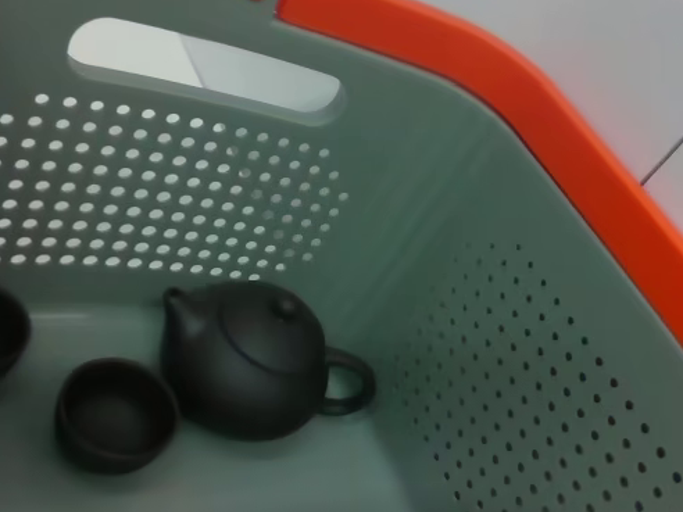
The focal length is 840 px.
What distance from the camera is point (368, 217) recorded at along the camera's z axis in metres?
0.390

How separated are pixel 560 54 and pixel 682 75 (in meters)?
0.060

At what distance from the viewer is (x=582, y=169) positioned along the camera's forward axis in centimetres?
33.0

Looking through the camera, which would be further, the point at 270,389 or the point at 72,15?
the point at 270,389

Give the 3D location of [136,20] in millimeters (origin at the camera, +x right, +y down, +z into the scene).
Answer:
(-70, -81, 291)

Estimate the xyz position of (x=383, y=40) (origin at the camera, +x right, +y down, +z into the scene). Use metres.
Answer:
(0.017, -0.085, 0.331)

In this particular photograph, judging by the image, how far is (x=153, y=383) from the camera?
13.83 inches

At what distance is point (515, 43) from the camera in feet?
1.250

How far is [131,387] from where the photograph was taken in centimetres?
34.8

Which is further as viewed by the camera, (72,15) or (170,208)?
(170,208)

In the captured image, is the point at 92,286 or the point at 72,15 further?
the point at 92,286

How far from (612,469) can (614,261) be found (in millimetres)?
76

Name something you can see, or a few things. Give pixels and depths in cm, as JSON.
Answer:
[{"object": "dark teapot", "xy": [254, 357], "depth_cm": 35.6}]

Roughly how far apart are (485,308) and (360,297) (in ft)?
0.246

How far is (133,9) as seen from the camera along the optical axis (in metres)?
0.288

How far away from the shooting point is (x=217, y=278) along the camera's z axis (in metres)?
0.396

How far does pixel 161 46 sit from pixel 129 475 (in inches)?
13.89

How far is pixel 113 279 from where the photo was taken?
377 mm
